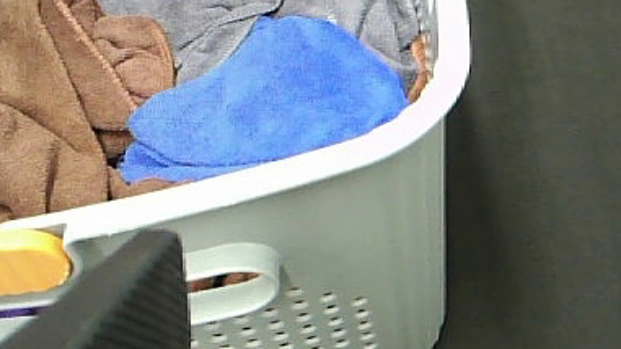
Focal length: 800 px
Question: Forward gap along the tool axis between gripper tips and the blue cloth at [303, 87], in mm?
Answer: 291 millimetres

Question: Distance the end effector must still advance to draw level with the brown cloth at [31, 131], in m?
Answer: 0.265 metres

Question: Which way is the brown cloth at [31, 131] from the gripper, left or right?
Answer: left

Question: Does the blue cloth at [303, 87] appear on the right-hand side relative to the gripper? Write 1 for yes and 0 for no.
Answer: 0

